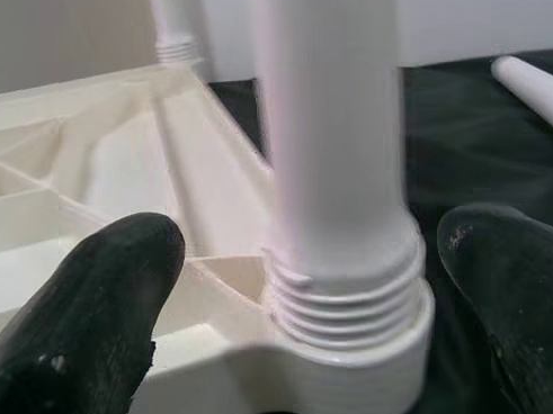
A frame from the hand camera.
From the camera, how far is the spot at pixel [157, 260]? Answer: 8.5 centimetres
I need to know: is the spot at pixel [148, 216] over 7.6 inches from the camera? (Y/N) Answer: N
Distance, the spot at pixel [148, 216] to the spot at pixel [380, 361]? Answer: 7.7 centimetres
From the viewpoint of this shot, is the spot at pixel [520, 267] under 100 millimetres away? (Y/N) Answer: Y
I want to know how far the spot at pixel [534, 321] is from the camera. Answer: 7.1 centimetres
